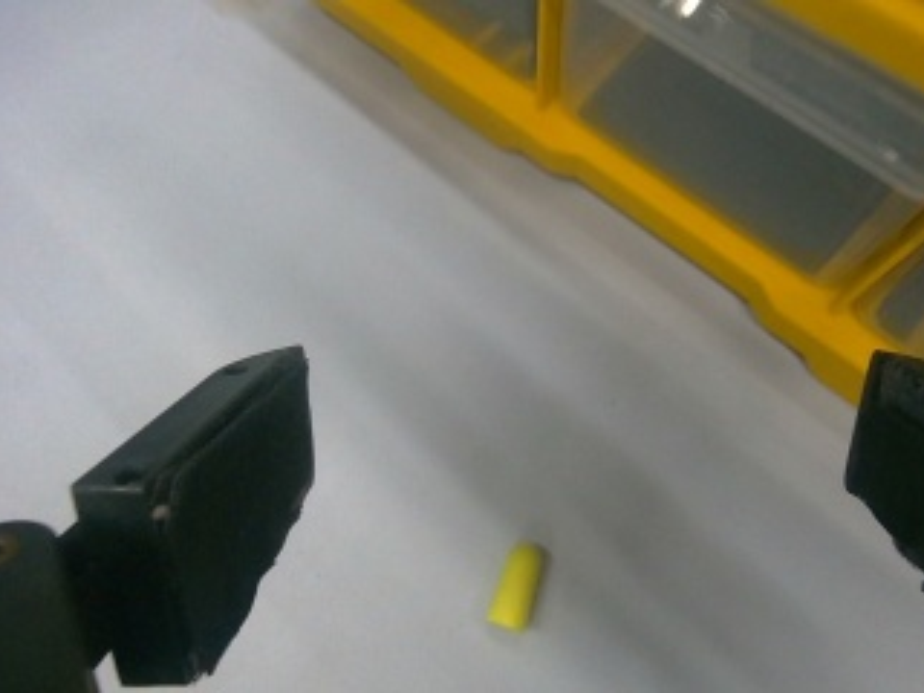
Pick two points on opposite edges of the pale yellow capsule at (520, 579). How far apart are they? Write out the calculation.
Physical size ≈ 2.4 cm
Endpoints: (505, 627), (532, 545)
Size in pixels = sqrt((532 - 505)^2 + (627 - 545)^2) = 86 px
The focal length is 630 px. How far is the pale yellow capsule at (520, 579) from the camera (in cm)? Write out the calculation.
Distance = focal length * physical size / size in pixels = 630 * 2.4 / 86 = 17.6 cm
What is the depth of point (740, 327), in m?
0.222
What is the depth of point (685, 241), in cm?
21.4
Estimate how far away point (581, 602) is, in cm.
19.4
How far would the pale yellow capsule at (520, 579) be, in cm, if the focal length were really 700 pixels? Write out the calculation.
Distance = focal length * physical size / size in pixels = 700 * 2.4 / 86 = 19.5 cm
